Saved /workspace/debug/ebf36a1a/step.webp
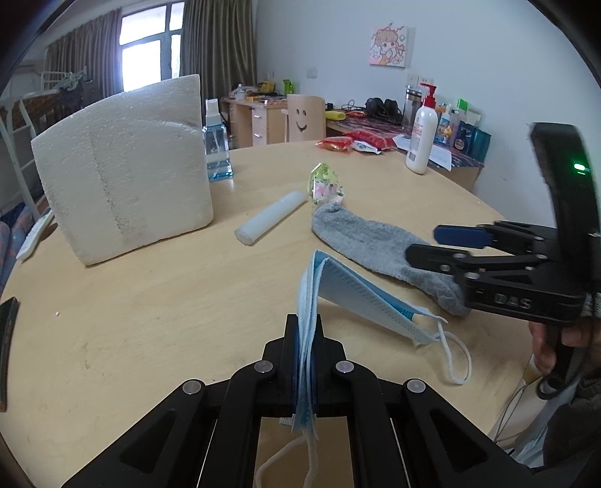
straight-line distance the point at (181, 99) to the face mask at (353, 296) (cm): 19.9
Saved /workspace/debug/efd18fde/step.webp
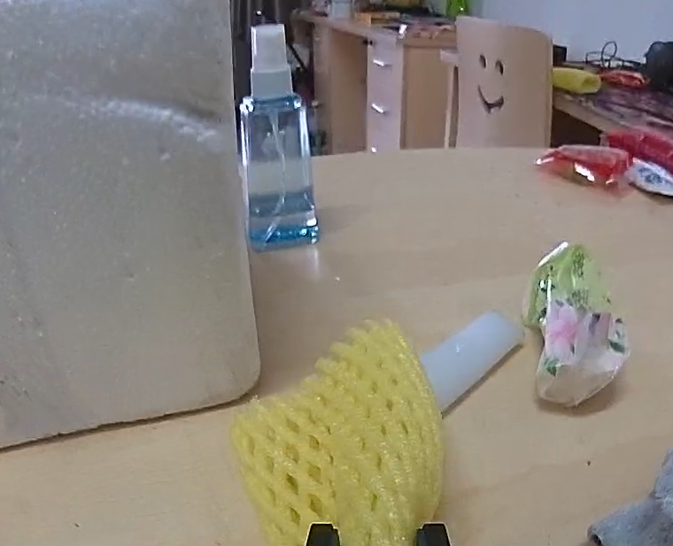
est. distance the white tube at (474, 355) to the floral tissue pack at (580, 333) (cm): 4.5
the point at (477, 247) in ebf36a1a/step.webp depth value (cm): 15.7
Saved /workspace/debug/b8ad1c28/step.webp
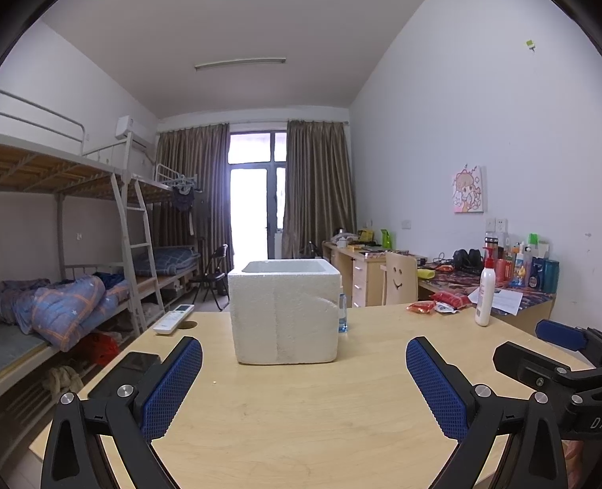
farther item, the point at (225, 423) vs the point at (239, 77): point at (239, 77)
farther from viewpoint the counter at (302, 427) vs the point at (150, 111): point at (150, 111)
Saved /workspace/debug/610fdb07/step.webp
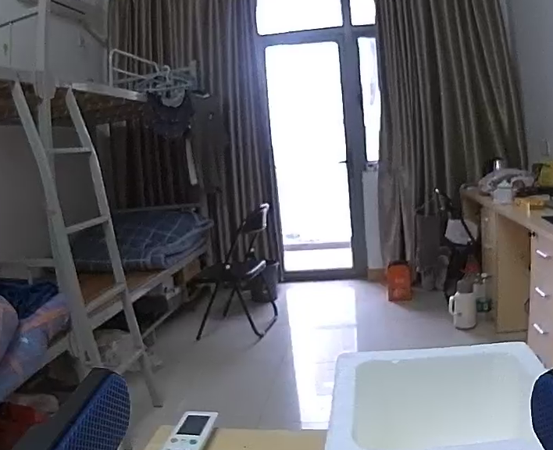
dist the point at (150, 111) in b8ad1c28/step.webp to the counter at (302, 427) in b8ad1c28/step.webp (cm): 462.3
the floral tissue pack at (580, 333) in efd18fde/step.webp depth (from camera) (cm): 19.4
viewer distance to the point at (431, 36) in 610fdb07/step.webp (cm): 333.6
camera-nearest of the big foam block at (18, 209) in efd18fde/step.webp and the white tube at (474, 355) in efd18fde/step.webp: big foam block
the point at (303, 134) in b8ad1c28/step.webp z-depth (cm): 372.3
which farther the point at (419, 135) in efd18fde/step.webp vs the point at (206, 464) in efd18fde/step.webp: point at (419, 135) in efd18fde/step.webp
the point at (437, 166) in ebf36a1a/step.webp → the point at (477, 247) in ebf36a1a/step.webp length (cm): 47.9
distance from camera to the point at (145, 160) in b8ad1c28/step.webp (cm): 326.4
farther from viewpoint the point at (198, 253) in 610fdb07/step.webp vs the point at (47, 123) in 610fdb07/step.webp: point at (198, 253) in 610fdb07/step.webp
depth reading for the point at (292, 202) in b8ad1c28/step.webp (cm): 374.8
